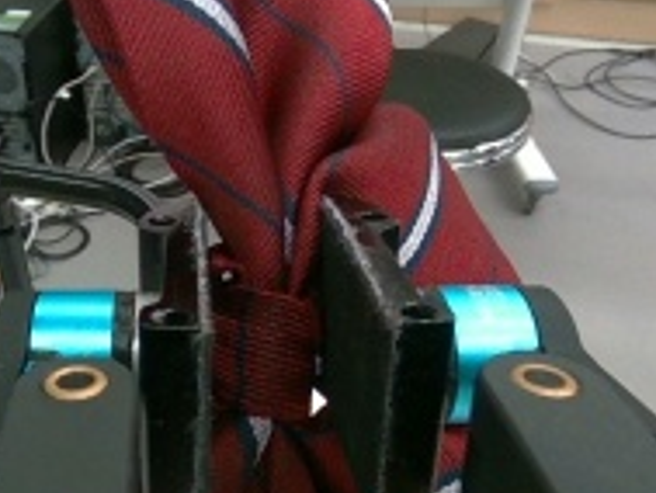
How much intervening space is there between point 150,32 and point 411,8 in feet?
6.113

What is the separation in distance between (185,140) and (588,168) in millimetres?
1833

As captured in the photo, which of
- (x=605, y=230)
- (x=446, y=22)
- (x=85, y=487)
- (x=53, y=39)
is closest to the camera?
(x=85, y=487)

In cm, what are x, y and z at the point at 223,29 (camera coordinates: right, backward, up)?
(-1.3, -9.4, 2.7)

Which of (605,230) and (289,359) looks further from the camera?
(605,230)

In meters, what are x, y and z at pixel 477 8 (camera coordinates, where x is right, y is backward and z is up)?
(0.327, -1.792, 0.540)

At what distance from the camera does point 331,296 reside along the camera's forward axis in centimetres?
9.6

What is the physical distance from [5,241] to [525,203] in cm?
155.8

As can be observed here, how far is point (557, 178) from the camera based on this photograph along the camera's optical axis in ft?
5.359

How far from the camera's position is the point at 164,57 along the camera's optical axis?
3.60 inches

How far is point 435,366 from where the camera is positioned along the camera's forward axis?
79mm

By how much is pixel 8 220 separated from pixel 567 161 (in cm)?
178.8

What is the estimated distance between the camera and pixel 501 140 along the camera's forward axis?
3.424 ft

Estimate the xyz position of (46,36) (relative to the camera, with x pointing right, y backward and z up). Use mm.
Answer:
(-567, -1447, 427)

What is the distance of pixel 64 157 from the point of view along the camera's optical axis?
1562 mm

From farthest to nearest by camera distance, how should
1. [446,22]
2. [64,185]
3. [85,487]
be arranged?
[446,22] → [64,185] → [85,487]

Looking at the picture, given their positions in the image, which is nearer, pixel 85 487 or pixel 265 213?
pixel 85 487

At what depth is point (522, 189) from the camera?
1.659 metres

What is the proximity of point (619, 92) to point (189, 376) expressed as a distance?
7.361 feet

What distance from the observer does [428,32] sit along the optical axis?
1967mm

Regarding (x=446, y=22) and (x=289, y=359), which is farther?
(x=446, y=22)

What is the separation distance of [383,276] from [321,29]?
39mm

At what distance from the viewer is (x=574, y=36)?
2375 mm
